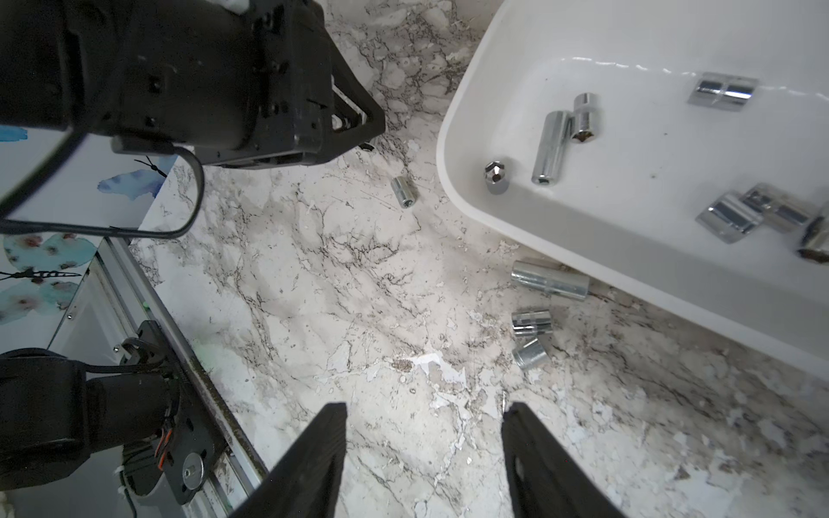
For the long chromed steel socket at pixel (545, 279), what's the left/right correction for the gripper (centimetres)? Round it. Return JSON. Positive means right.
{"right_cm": 8}

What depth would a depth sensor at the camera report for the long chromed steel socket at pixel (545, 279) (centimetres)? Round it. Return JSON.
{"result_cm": 19}

